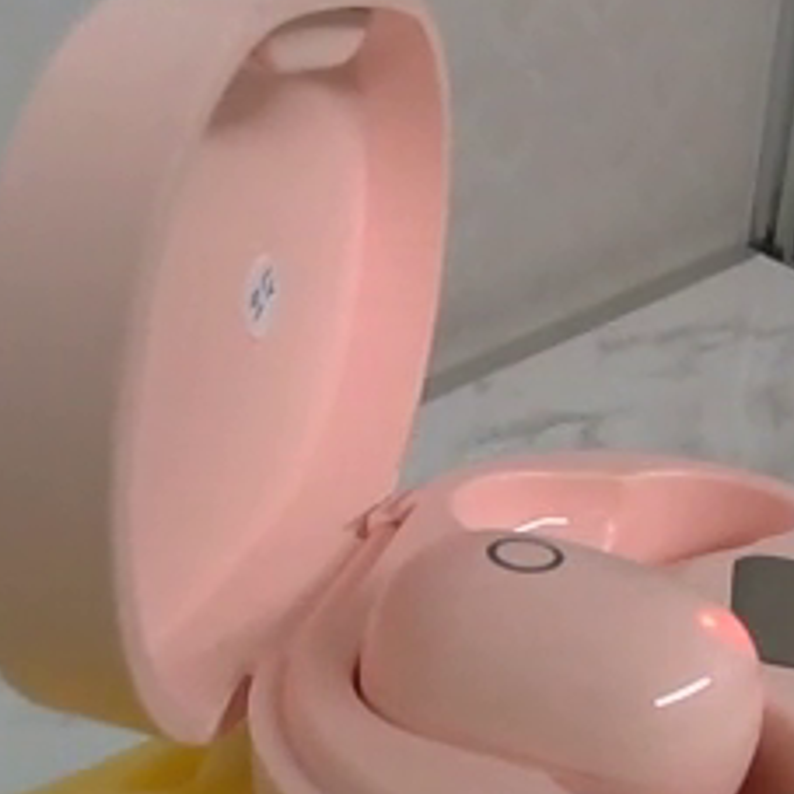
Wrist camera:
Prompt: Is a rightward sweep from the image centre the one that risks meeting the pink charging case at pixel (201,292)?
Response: No

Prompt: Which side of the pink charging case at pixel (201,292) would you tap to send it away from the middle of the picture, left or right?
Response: Right

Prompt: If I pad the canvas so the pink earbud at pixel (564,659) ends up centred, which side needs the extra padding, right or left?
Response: Right

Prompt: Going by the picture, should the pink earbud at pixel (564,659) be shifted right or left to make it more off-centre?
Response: Right

